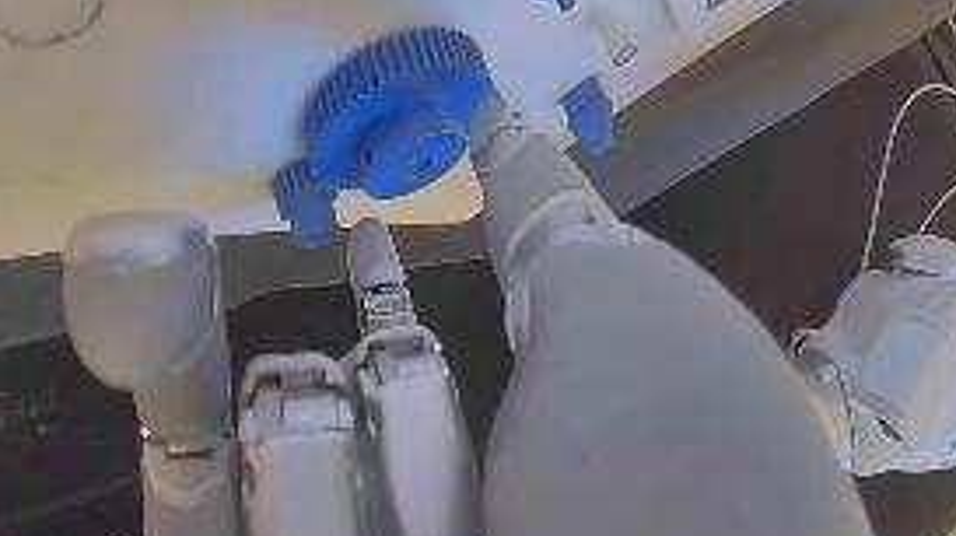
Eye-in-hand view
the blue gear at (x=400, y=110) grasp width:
54 millimetres.
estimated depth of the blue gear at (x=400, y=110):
123 millimetres.
